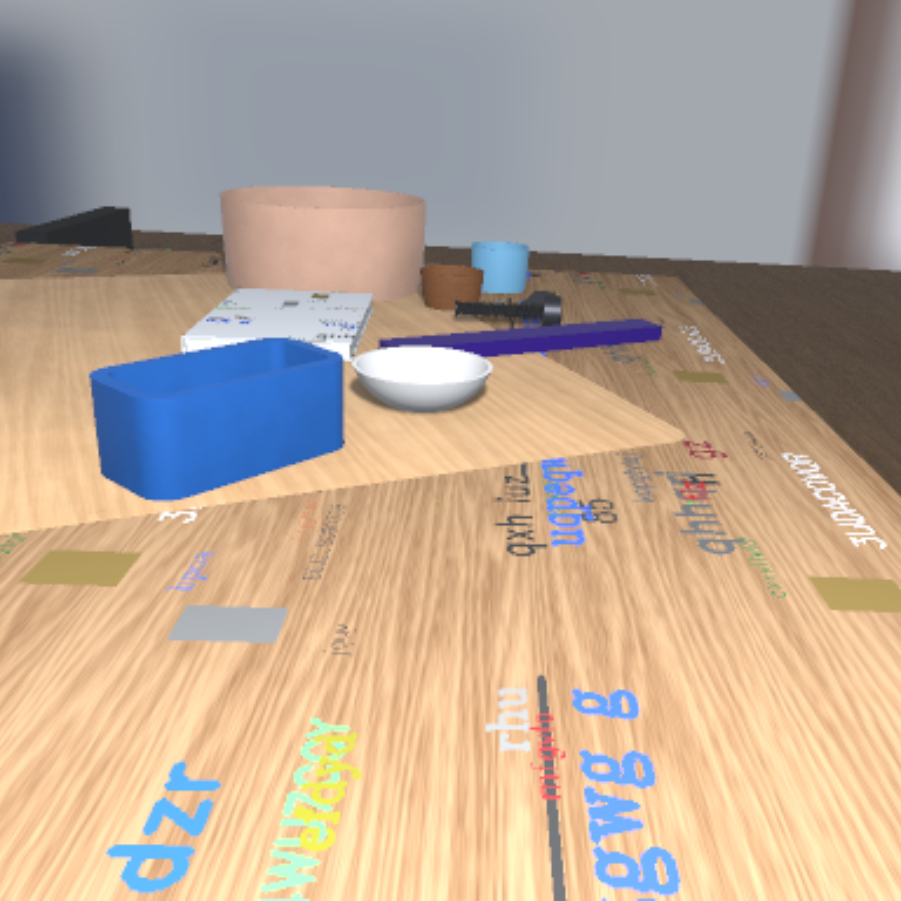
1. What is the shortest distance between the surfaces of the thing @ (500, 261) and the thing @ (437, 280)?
5 centimetres
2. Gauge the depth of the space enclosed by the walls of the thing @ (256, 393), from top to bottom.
4 centimetres
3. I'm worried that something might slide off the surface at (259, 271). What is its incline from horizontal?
87 degrees
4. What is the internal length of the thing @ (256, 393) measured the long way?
11 centimetres
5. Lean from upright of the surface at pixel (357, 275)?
2 degrees
